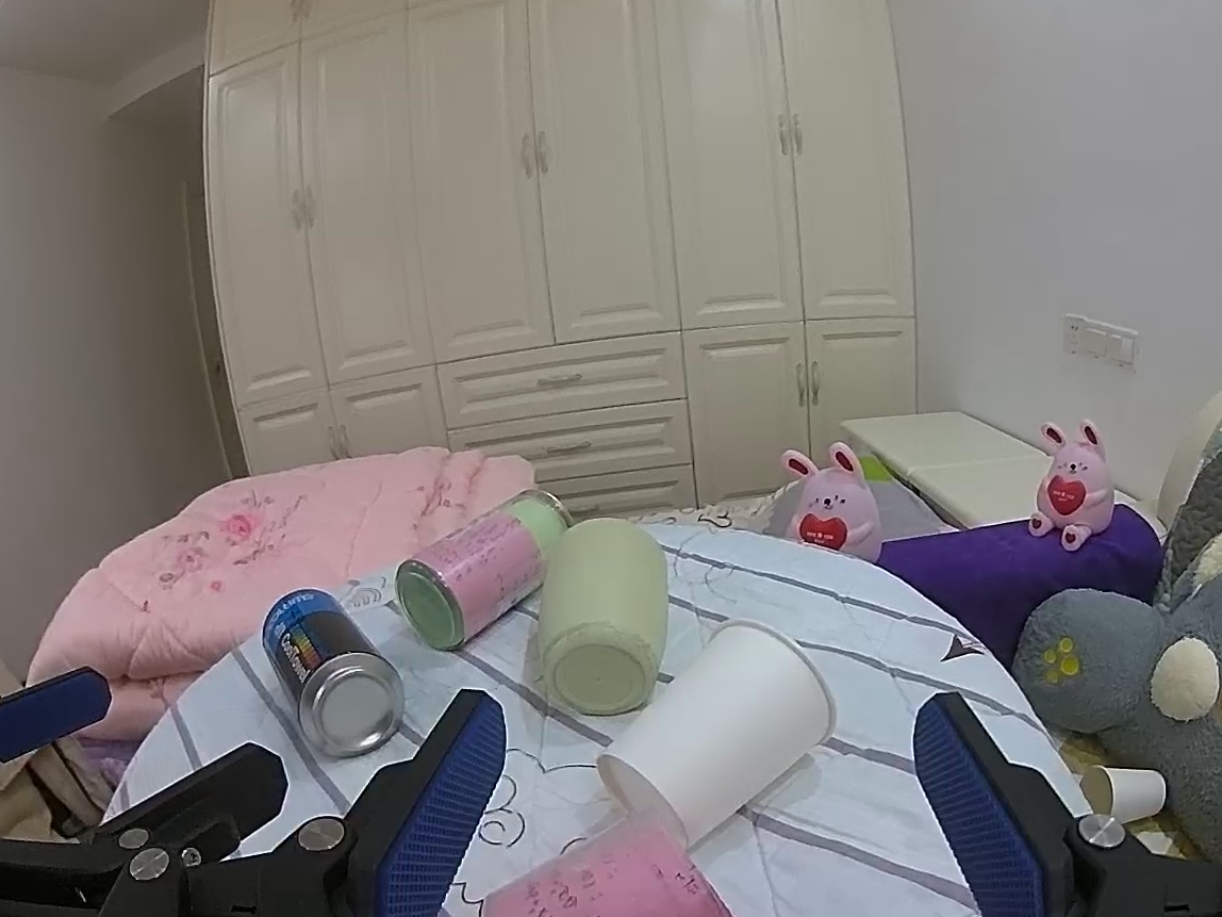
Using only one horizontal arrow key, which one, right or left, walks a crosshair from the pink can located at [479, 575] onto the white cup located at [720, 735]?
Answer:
right
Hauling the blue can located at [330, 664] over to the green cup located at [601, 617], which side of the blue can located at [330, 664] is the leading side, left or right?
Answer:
right
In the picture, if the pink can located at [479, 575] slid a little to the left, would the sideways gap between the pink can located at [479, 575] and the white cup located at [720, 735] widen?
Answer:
yes
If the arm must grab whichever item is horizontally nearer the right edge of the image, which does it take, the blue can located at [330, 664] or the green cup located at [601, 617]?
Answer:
the green cup
